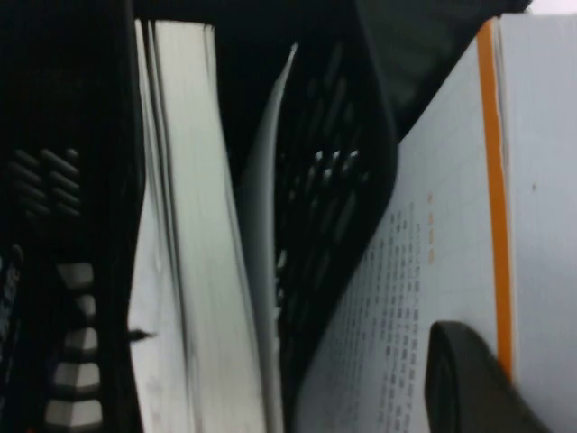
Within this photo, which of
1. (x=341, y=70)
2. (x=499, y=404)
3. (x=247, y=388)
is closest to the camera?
(x=499, y=404)

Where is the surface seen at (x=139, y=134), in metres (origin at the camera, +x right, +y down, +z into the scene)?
(-0.040, -0.025, 0.151)

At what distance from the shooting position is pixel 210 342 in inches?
5.31

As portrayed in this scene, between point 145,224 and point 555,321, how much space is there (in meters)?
0.098

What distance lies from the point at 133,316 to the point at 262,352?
0.035 meters

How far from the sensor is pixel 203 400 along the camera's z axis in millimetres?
129

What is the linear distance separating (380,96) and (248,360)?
0.107 meters

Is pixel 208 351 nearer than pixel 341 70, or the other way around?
pixel 208 351

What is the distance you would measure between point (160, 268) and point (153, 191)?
0.022 metres

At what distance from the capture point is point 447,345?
0.099 meters

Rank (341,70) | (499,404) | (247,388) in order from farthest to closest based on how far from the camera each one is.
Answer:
(341,70) → (247,388) → (499,404)

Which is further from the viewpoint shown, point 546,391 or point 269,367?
point 269,367

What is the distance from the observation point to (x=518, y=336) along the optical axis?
0.312 feet

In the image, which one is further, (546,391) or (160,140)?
(160,140)

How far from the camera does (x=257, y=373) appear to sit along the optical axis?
0.136m

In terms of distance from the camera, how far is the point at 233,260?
147 millimetres

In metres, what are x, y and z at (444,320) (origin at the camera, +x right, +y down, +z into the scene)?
(0.032, 0.020, 0.111)

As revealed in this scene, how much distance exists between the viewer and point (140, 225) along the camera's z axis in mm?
143

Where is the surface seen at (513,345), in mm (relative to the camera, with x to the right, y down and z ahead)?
(40, 21, 96)

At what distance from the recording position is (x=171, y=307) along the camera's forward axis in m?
0.138

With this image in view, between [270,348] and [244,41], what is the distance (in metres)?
0.130

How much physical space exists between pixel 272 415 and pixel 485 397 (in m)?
0.067

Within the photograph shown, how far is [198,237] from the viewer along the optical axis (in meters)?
0.146
